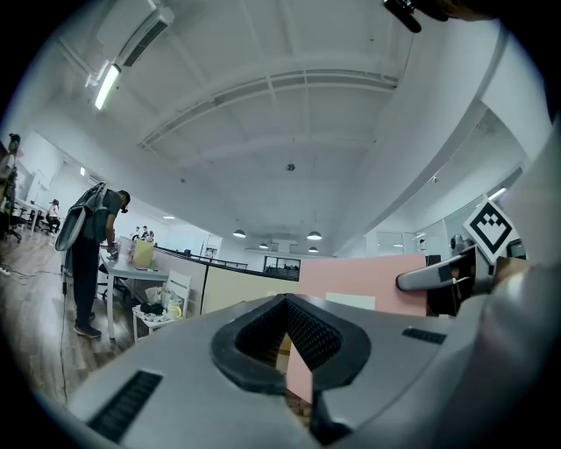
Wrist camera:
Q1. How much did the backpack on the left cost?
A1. I can't tell from the photo.

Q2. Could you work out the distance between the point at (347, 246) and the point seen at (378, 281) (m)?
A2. The straight-line distance between the point at (347, 246) and the point seen at (378, 281) is 5.35 m.

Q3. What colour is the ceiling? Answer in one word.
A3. White

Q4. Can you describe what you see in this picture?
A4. A fisheye view past a gripper's jaws shows a bright open office with a white ceiling, low partitions, and a person with a backpack leaning over a table on the left.

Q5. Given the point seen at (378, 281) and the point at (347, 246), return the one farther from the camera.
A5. Seen from the camera, of the point seen at (378, 281) and the point at (347, 246) the further one is the point at (347, 246).

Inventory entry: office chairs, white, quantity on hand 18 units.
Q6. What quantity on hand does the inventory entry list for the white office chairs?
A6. The entry lists 18 units on hand.

